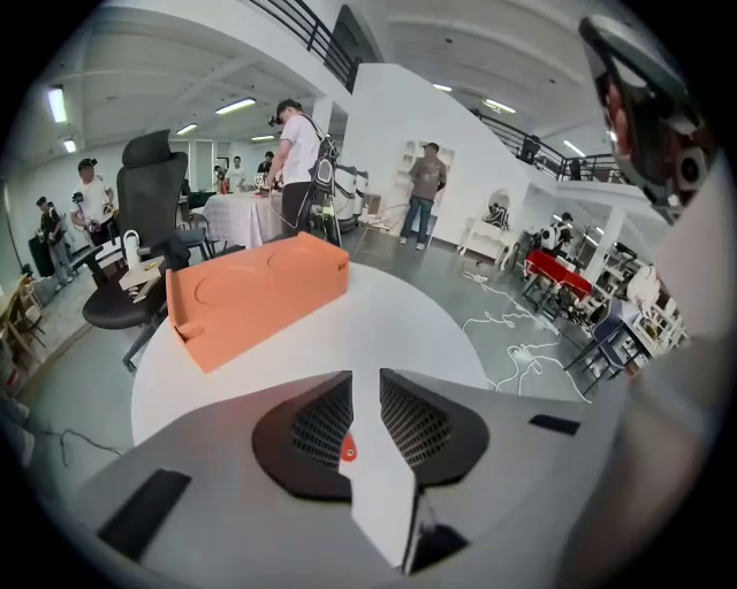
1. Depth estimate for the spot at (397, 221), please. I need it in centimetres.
Depth: 312.9 centimetres.
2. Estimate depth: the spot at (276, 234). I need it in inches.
51.2 inches, roughly.
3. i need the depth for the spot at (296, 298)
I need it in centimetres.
I'd say 22.9 centimetres.
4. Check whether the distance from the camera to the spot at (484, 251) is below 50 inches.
no
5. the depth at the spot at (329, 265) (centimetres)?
25.3 centimetres.
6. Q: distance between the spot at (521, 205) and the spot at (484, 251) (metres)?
1.333 metres
